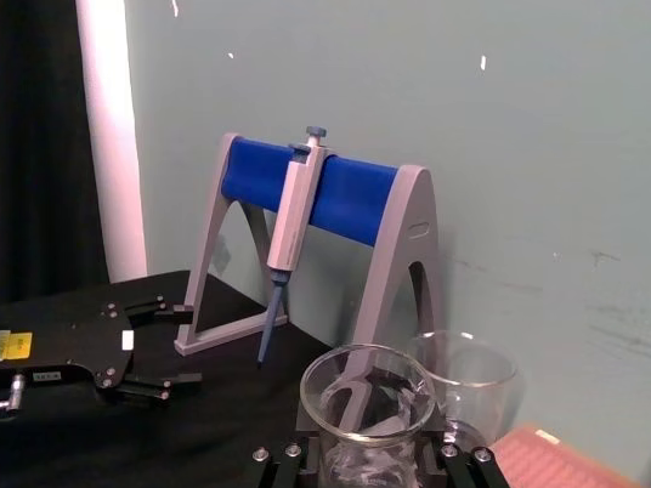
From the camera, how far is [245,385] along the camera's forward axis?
552 millimetres

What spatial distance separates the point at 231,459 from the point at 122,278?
764 millimetres

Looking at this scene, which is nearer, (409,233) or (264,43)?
(409,233)

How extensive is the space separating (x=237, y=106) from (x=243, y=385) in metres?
0.412

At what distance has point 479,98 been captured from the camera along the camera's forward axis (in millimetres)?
428

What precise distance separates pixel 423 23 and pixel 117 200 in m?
0.798

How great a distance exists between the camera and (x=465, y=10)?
0.426 m

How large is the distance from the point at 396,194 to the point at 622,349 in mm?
217

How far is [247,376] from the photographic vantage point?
0.569 metres

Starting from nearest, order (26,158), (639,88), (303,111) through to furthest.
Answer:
(639,88), (303,111), (26,158)

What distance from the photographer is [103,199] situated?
1.022m

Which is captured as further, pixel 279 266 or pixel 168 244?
pixel 168 244

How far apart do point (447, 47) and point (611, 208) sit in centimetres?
20.8

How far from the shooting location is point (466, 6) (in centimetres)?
42.5

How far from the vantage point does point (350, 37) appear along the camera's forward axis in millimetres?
537

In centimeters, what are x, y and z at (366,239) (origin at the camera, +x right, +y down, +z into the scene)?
(3.6, -0.3, 41.6)

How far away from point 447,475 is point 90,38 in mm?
1039

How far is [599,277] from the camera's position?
370mm

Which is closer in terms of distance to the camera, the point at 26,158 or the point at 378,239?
the point at 378,239

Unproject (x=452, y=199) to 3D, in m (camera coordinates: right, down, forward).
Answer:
(0.125, -0.043, 0.466)

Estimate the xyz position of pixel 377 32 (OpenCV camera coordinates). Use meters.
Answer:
(0.055, -0.222, 0.507)

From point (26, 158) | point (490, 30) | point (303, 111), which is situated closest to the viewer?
point (490, 30)

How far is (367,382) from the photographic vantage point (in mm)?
162
